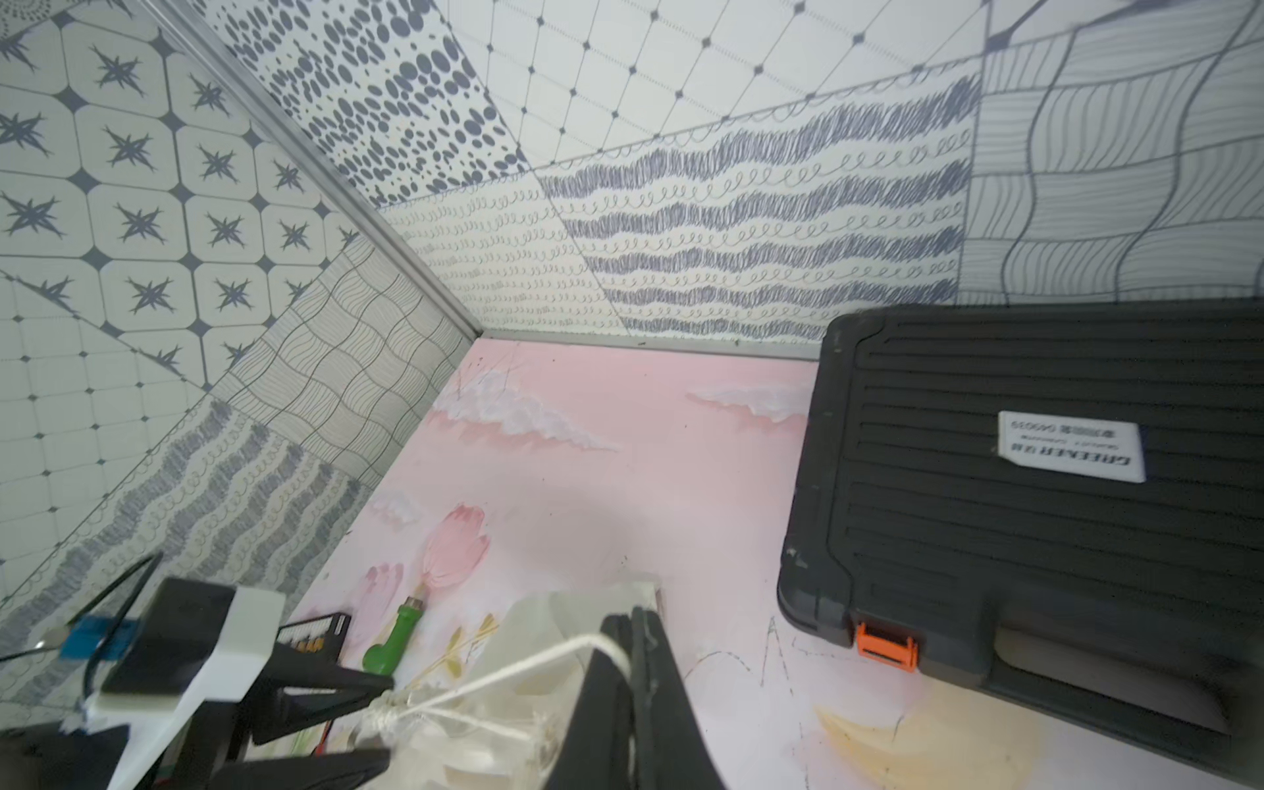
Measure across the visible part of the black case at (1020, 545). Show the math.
True size ≈ 27.0 cm
Edge pixels: (1020, 307), (1020, 704)
Apparent size = 704 − 307 = 397 px
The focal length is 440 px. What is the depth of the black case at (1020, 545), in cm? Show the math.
Distance from the camera = focal length × true size / apparent size = 440 × 27.0 / 397 = 29.9 cm
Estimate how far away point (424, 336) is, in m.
0.86
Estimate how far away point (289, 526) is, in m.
0.70
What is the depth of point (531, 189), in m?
0.54
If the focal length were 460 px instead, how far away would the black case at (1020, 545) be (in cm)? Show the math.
Distance from the camera = focal length × true size / apparent size = 460 × 27.0 / 397 = 31.3 cm
